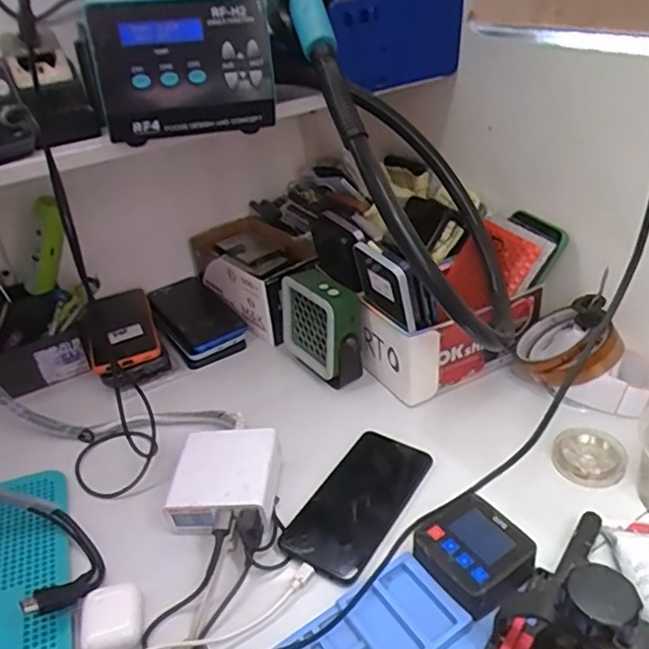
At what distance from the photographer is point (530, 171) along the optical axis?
64.3 cm

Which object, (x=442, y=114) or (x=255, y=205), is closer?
(x=442, y=114)

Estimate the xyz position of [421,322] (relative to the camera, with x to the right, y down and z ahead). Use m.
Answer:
(0.094, -0.002, 0.584)

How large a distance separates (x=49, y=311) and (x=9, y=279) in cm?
7.9

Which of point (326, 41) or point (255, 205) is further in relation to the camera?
point (255, 205)

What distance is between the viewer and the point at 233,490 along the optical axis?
502mm

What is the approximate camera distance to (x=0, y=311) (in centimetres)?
69.2

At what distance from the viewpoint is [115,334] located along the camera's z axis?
72.0cm

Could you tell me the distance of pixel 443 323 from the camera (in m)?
0.591

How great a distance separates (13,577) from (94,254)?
505 mm

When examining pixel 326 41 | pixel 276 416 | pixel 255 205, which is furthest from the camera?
pixel 255 205

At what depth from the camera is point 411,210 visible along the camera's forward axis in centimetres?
76.3

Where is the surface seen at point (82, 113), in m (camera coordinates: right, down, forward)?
(-0.224, -0.196, 0.557)

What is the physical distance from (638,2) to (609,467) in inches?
17.80

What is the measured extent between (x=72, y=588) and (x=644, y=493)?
476 millimetres

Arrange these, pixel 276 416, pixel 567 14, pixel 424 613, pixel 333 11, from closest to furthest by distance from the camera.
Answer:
pixel 567 14
pixel 424 613
pixel 333 11
pixel 276 416

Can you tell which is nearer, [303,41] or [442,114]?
[303,41]

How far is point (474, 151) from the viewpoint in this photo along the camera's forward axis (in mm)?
711

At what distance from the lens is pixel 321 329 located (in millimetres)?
649

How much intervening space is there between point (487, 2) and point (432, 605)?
388 mm

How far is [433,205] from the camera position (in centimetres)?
76.3

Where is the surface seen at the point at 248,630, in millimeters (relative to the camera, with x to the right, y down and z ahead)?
(-57, 227, 446)

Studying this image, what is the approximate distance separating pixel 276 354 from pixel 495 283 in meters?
0.277
